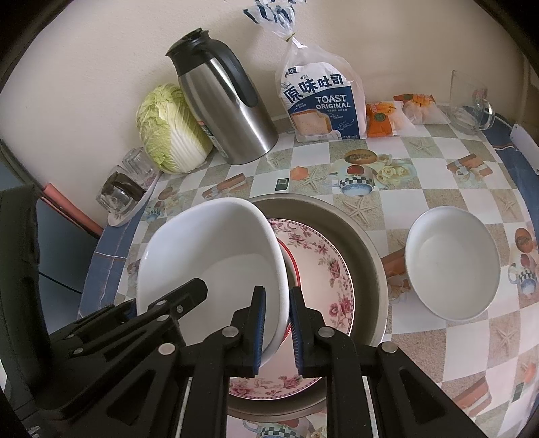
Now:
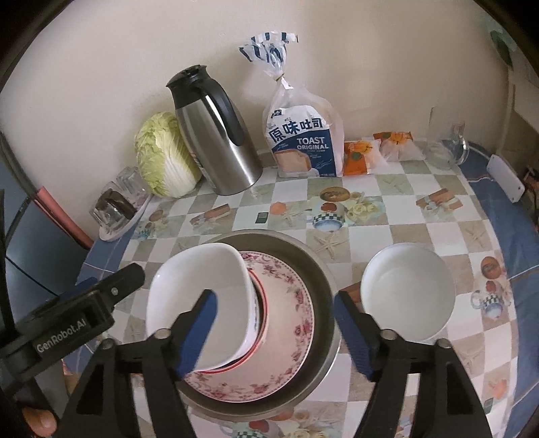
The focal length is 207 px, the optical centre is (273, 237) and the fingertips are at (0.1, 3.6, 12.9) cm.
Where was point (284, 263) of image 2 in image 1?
[315, 230]
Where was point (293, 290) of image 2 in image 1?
[327, 261]
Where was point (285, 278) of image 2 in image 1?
[316, 248]
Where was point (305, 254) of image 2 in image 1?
[339, 219]
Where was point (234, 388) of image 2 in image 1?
[260, 382]
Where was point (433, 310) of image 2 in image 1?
[479, 283]
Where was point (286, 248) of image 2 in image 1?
[315, 213]
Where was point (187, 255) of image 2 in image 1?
[194, 214]
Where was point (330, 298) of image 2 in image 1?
[372, 270]
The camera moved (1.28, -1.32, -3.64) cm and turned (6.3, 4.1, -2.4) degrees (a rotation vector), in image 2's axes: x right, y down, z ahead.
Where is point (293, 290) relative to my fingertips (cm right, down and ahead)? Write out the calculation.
Match in image 1: (327, 261)
Lens distortion: small
Without the rotation = (327, 261) rotated by (-6.3, -4.1, 2.4) degrees = (311, 286)
Disparity in x = 311 − 293 = 18 px
Pixels from centre = 311 − 273 = 38 px
Depth = (focal length × move right − pixels from centre × move ahead) / disparity = (207 × 1.28 − 38 × (-3.64)) / 18 = (264.96 − (-138.32)) / 18 = 403.28 / 18 = 22.4 cm
Right of the camera ≈ 2.3 cm
Down from the camera ≈ 5.9 cm
From the fingertips = (right, down, depth) − fingertips = (2.3, 5.9, 22.4) − (0.1, 3.6, 12.9) = (2.2, 2.3, 9.5) cm
Is that point where the fingertips would close? no
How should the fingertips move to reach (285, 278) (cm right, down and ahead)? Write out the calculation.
Match in image 1: (316, 248)
Lens distortion: small
Without the rotation = (316, 248) rotated by (-6.3, -4.1, 2.4) degrees = (300, 272)
Disparity in x = 300 − 285 = 15 px
Pixels from centre = 300 − 273 = 27 px
Depth = (focal length × move right − pixels from centre × move ahead) / disparity = (207 × 1.28 − 27 × (-3.64)) / 15 = (264.96 − (-98.28)) / 15 = 363.24 / 15 = 24.2 cm
Right of the camera = (x − centre x) × depth / focal length = (285 − 273) × 24.2 / 207 = 1.4 cm
Down from the camera = (y − centre y) × depth / focal length = (278 − 237) × 24.2 / 207 = 4.8 cm
From the fingertips = (right, down, depth) − fingertips = (1.4, 4.8, 24.2) − (0.1, 3.6, 12.9) = (1.3, 1.2, 11.3) cm
Is that point where the fingertips would close? no
